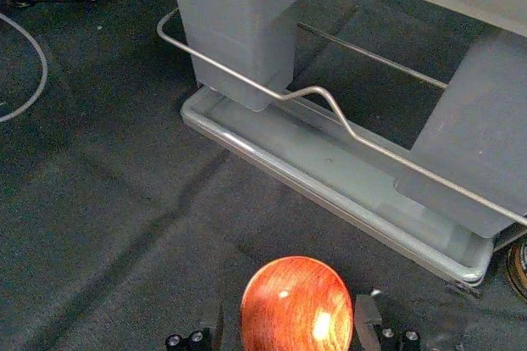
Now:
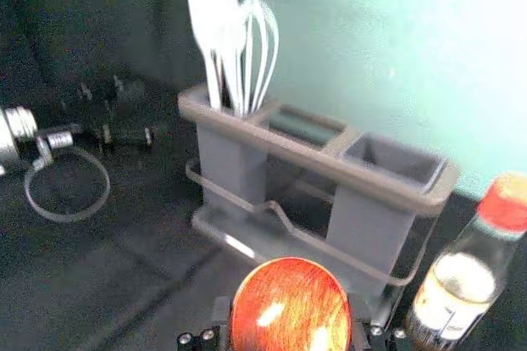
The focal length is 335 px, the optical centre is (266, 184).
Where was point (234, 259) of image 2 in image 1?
[249, 172]
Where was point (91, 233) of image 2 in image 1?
[37, 139]
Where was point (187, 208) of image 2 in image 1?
[172, 95]
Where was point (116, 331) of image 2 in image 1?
[90, 286]
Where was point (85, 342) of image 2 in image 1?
[48, 303]
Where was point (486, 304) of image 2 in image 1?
out of view
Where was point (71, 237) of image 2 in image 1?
[9, 147]
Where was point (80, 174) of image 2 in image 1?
[9, 46]
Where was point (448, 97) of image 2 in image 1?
out of view
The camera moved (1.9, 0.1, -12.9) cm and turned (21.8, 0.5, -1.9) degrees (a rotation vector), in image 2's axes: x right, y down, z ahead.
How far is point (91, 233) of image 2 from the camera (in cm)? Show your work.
Match in image 1: (37, 139)
Lens distortion: small
With the camera's turn undone = (37, 139) rotated by (-21.8, -0.5, 1.9) degrees = (28, 261)
Disparity in x = 28 − 91 = -63 px
Pixels from centre = 28 − 266 = -238 px
Depth = (focal length × move right − pixels from centre × move ahead) / disparity = (335 × 1.9 − (-238) × (-12.9)) / (-63) = (636.5 − 3070.2) / (-63) = -2433.7 / (-63) = 38.6 cm
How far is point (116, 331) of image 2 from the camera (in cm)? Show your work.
Match in image 1: (90, 286)
Lens distortion: small
With the camera's turn undone = (90, 286) rotated by (-21.8, -0.5, 1.9) degrees = (40, 446)
Disparity in y = 446 − 331 = 115 px
Pixels from centre = 446 − 184 = 262 px
Depth = (focal length × move down − pixels from centre × move ahead) / disparity = (335 × 0.1 − 262 × (-12.9)) / 115 = (33.5 − (-3379.8)) / 115 = 3413.3 / 115 = 29.7 cm
